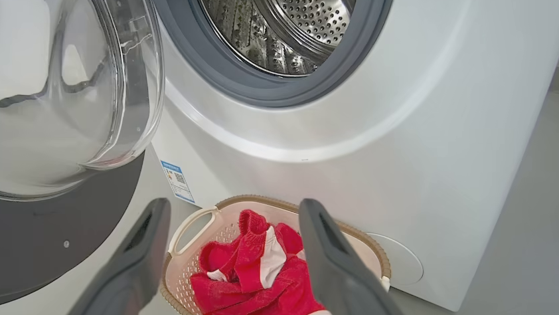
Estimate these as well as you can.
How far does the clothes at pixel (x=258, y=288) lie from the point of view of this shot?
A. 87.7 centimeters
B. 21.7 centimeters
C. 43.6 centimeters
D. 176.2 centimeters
C.

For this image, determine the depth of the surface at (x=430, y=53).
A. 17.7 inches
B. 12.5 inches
B.

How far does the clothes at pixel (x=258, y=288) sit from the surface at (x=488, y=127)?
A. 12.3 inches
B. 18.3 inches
A.

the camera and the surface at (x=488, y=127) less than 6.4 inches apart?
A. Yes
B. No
B.

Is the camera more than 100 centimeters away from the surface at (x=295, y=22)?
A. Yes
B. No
B.

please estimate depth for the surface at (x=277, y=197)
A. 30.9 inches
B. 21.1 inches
B.

